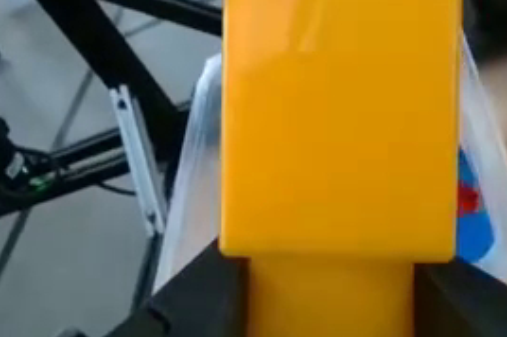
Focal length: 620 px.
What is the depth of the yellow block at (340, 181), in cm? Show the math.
Physical span ≈ 3.2 cm
Edge pixels: (222, 179), (455, 184)
Span in pixels = √((455 - 222)² + (184 - 179)²) = 233 px
Distance = focal length × physical span / span in pixels = 620 × 3.2 / 233 = 8.5 cm
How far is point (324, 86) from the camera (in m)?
0.08
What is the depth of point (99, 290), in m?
1.91
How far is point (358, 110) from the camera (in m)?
0.08
